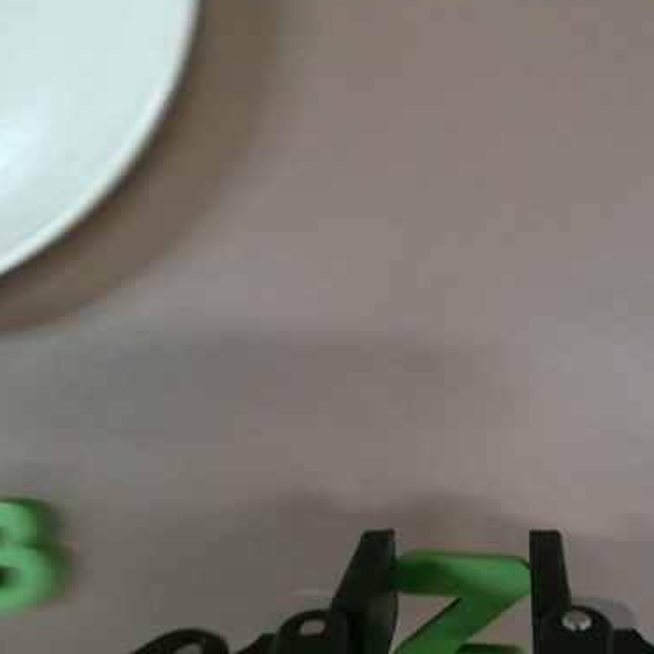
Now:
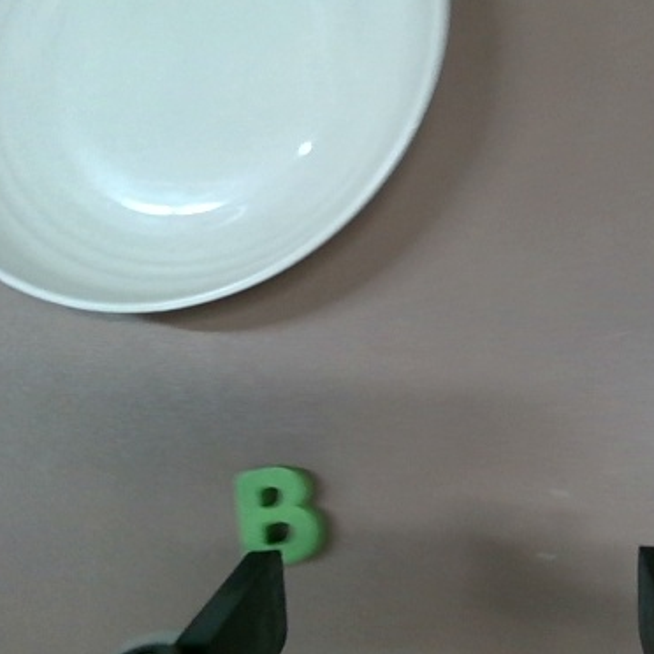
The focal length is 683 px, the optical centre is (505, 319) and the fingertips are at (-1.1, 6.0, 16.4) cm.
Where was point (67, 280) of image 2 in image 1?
out of view
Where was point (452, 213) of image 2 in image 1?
[223, 207]
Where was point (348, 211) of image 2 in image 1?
[83, 201]
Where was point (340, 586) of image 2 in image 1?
[78, 634]
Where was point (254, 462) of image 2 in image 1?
out of view
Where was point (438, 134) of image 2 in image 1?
[207, 120]
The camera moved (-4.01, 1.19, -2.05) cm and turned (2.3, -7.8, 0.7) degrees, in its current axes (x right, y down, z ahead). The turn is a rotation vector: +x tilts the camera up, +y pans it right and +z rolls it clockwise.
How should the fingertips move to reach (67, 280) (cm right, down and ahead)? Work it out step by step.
Match in image 1: out of view, so can't triangulate
Depth by eye ≈ 23.1 cm
Right of the camera ≈ -15.0 cm
Down from the camera ≈ -1.3 cm
From the fingertips = (right, down, depth) - fingertips = (-15.0, -1.3, 23.1) - (-1.1, 6.0, 16.4) = (-13.9, -7.3, 6.7) cm
Would closing now pinch that exact spot? no
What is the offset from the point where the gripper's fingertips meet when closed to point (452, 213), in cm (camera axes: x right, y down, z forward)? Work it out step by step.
Match in image 1: (223, 207)
Lens distortion: small
Without the rotation = (223, 207) rotated by (-2.3, 7.8, -0.7) degrees = (327, 242)
Disparity in x = 327 - 452 = -125 px
Pixels from centre = 327 - 505 = -178 px
Depth = (focal length * move right - pixels from centre * move ahead) / disparity = (683 * (-4.01) - (-178) * (-2.05)) / (-125) = (-2738.83 - 364.9) / (-125) = -3103.73 / (-125) = 24.8 cm
Right of the camera = (x - centre x) * depth / focal length = (452 - 505) * 24.8 / 683 = -1.9 cm
Down from the camera = (y - centre y) * depth / focal length = (213 - 319) * 24.8 / 683 = -3.8 cm
From the fingertips = (right, down, depth) - fingertips = (-1.9, -3.8, 24.8) - (-1.1, 6.0, 16.4) = (-0.8, -9.8, 8.4) cm
Would closing now pinch that exact spot? no
